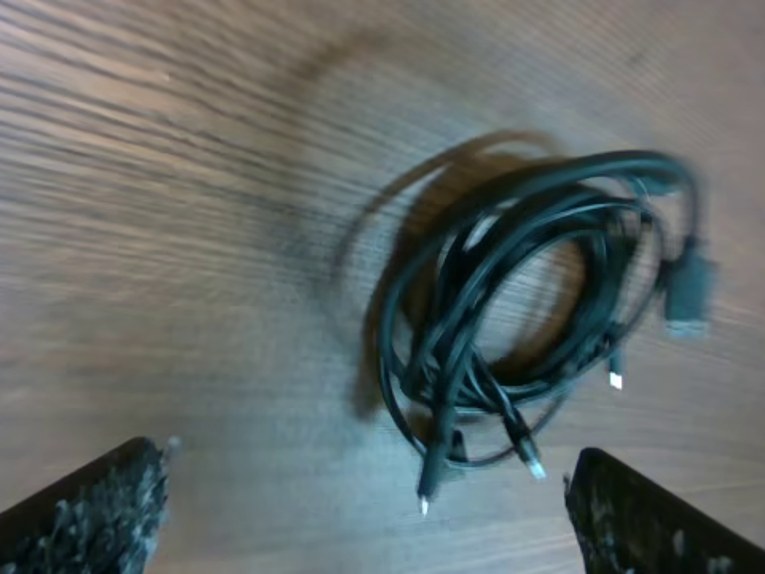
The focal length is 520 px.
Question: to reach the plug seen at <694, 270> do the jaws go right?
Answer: yes

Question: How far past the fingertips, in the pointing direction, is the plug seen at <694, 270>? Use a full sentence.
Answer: The along-axis distance from the fingertips to the plug seen at <694, 270> works out to 0.077m.

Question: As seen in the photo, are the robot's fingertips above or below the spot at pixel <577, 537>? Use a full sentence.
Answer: The robot's fingertips appear above the spot at pixel <577, 537> in the photo.

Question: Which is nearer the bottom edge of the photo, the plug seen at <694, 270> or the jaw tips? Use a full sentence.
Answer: The jaw tips are closer to the bottom edge than the plug seen at <694, 270>.

